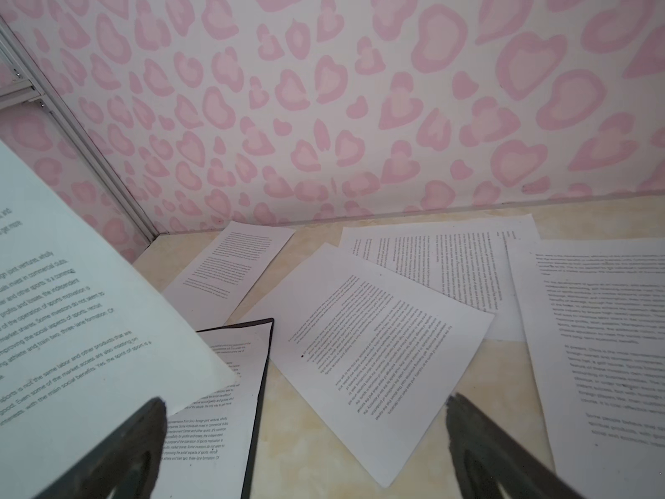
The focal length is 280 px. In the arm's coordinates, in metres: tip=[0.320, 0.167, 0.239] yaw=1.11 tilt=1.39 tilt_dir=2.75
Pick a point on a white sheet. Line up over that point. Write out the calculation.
White sheet: at (15, 283)
Going straight down, the gripper lands: below the image
Gap right in the image ≈ -0.155 m
Gap up in the image ≈ 0.071 m
Image right, in the arm's axes = (cos(yaw), sin(yaw)) = (cos(1.11), sin(1.11)) = (0.445, 0.896)
Image up, in the arm's axes = (-sin(yaw), cos(yaw)) = (-0.896, 0.445)
Move = gap right · image right + gap up · image up = -0.155 · (0.445, 0.896) + 0.071 · (-0.896, 0.445) = (-0.133, -0.107) m
Goal = tip + move = (0.320, 0.167) + (-0.133, -0.107) = (0.187, 0.060) m
Distance to move = √((-0.133)² + (-0.107)²) = 0.171 m
Already lined up (within 0.02 m)? 0.171 ≥ 0.02, so no
